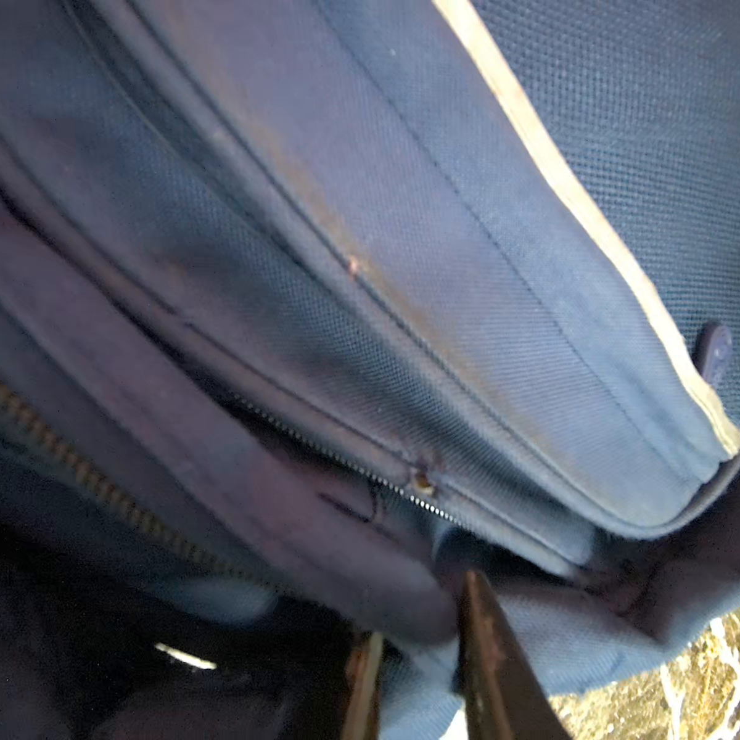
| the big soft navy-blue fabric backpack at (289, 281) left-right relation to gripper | left |
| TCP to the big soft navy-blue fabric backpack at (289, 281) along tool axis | 0.5 in |
